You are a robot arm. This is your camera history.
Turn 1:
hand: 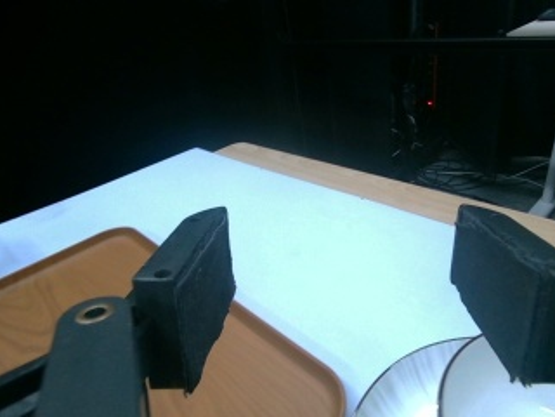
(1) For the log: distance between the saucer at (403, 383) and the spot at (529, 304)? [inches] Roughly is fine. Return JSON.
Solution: {"result_in": 7}
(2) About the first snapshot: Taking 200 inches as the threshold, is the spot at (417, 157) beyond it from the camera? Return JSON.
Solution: {"result": false}
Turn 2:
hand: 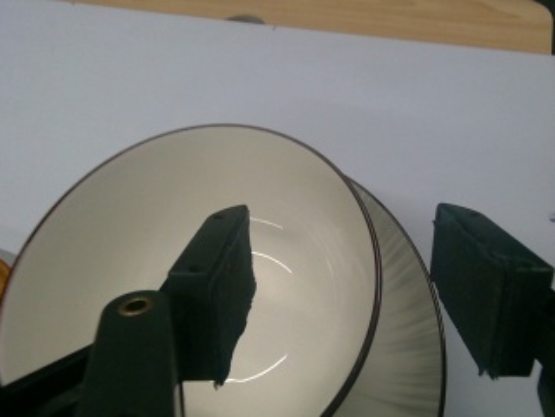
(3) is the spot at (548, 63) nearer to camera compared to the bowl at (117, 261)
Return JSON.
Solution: {"result": false}
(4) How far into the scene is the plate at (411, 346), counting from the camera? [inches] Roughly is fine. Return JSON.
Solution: {"result_in": 5}
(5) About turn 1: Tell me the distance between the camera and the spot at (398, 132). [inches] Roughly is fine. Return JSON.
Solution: {"result_in": 70}
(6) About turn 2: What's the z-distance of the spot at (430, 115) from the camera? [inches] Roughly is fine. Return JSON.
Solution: {"result_in": 9}
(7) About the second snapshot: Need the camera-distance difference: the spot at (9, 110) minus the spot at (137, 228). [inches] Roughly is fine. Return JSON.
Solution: {"result_in": 5}
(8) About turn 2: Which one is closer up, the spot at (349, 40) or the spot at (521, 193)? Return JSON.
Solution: {"result": "spot at (521, 193)"}
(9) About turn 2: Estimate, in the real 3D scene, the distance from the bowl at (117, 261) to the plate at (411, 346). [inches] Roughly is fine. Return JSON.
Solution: {"result_in": 5}
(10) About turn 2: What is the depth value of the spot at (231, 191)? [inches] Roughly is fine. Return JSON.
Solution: {"result_in": 6}
